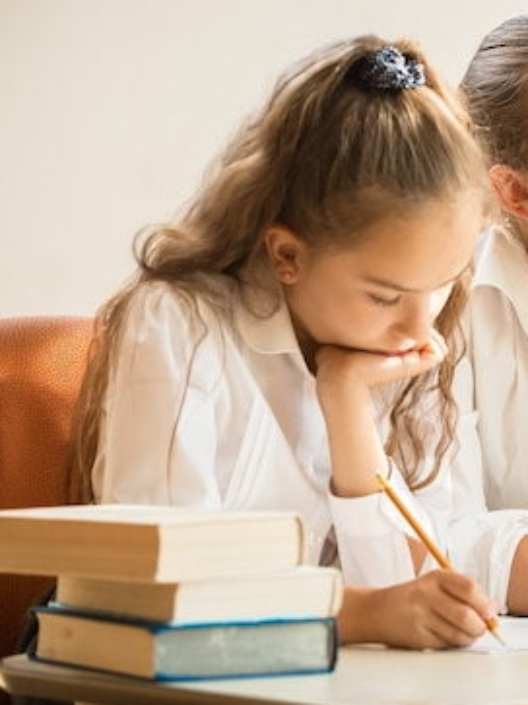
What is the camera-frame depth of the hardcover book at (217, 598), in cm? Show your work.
Edge pixels: (59, 603), (343, 590)
Physical size parallel to the image plane ≈ 21.1 cm
Apparent size = √((343 − 59)² + (603 − 590)²) = 284 px
Focal length ≈ 2850 px
Depth = focal length × physical size ÷ apparent size = 2850 × 21.1 ÷ 284 = 211.7 cm
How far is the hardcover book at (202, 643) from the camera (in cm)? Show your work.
Edge pixels: (34, 639), (337, 656)
Physical size parallel to the image plane ≈ 22.4 cm
Apparent size = √((337 − 34)² + (656 − 639)²) = 303 px
Depth = focal length × physical size ÷ apparent size = 2850 × 22.4 ÷ 303 = 210.7 cm
